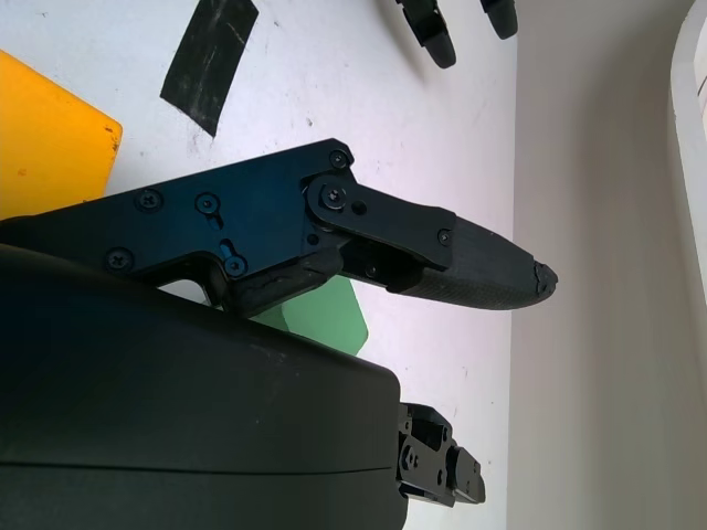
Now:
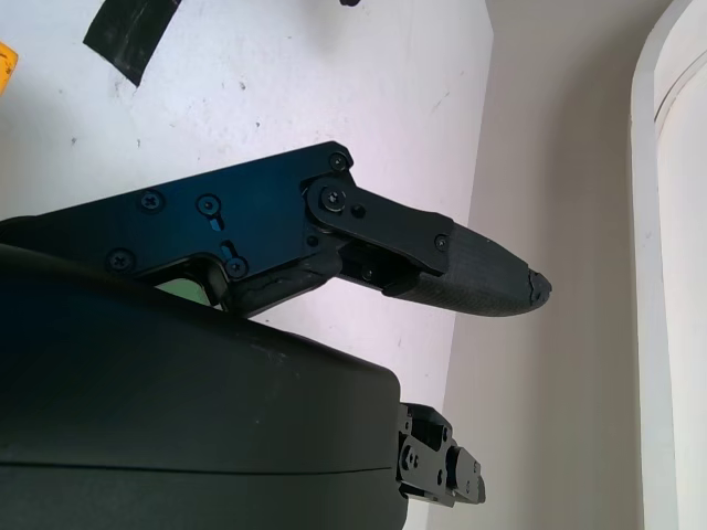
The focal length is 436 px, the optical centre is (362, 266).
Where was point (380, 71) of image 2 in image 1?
[426, 89]
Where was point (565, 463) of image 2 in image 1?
[637, 482]
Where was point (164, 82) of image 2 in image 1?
[237, 129]
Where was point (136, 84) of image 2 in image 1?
[212, 135]
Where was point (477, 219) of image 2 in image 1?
[517, 229]
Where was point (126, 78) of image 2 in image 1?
[202, 130]
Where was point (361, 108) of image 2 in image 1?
[414, 131]
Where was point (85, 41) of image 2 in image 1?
[162, 95]
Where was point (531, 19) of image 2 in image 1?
[552, 20]
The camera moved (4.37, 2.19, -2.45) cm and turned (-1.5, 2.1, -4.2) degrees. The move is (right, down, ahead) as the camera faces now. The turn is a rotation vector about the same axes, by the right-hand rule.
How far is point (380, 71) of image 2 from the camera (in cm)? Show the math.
Same point in image 1: (426, 89)
Lens distortion: small
With the camera's turn undone = (426, 89) rotated by (1.5, -2.1, 4.2) degrees = (424, 81)
Parallax in x = 424 - 380 = 44 px
Pixels from centre = 424 - 362 = 62 px
Depth = (focal length · move right - pixels from centre · move ahead) / parallax = (436 · 4.37 - 62 · (-2.45)) / 44 = (1905.32 - (-151.9)) / 44 = 2057.22 / 44 = 46.8 cm
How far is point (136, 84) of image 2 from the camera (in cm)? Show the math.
Same point in image 1: (212, 135)
Lens distortion: small
With the camera's turn undone = (212, 135) rotated by (1.5, -2.1, 4.2) degrees = (203, 109)
Parallax in x = 203 - 136 = 67 px
Pixels from centre = 203 - 362 = -159 px
Depth = (focal length · move right - pixels from centre · move ahead) / parallax = (436 · 4.37 - (-159) · (-2.45)) / 67 = (1905.32 - 389.55) / 67 = 1515.77 / 67 = 22.6 cm
